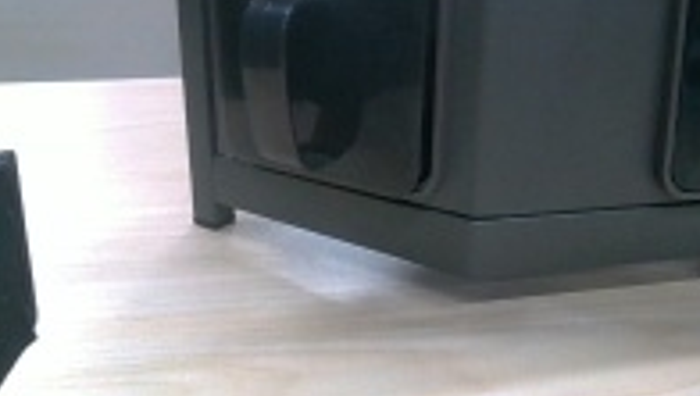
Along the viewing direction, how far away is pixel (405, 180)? 10.3 inches
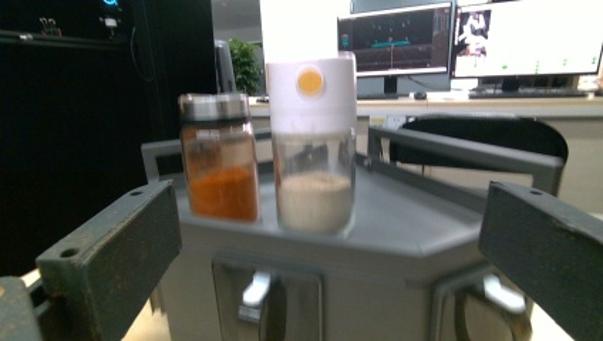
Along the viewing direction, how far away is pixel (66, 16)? 49.5 inches
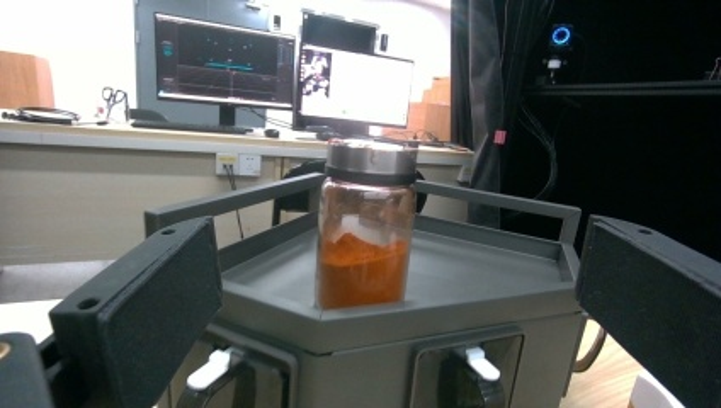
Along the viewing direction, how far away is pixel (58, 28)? 108.8 inches
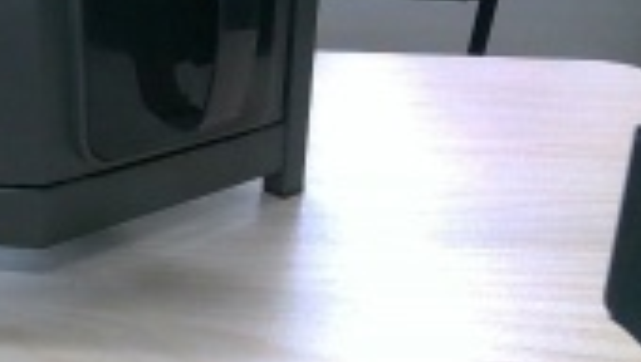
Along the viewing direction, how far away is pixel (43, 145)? 7.7 inches
